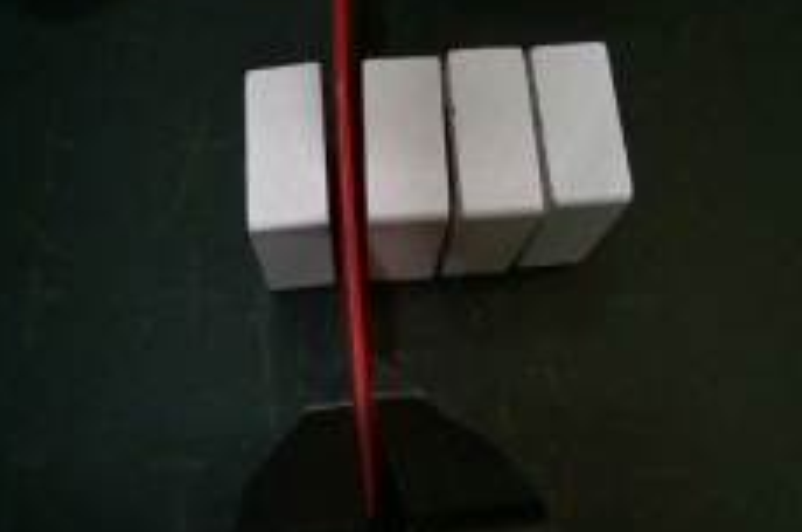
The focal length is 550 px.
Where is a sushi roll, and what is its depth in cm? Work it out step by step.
Location: (443, 162)
Endpoints: (364, 169), (445, 167)
Apparent span = sqrt((445 - 364)**2 + (169 - 167)**2) = 81 px
Actual span ~ 2.0 cm
Distance = focal length * actual span / apparent span = 550 * 2.0 / 81 = 13.6 cm
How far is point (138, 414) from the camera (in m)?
0.163
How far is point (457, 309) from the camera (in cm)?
16.8
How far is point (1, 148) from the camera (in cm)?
18.3
